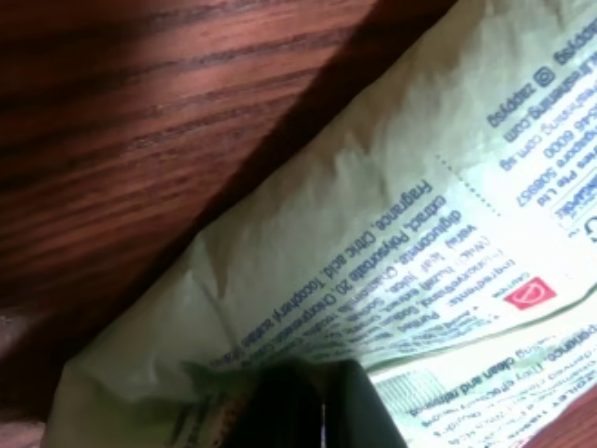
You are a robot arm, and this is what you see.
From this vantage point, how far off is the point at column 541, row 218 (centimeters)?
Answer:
7.0 cm
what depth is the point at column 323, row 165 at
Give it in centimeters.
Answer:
7.3 cm
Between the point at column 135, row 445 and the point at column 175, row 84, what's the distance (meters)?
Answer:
0.049 m
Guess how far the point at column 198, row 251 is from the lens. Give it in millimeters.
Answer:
81 mm
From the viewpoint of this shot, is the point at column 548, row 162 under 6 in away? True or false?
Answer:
true
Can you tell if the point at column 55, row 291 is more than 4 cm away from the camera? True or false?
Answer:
true
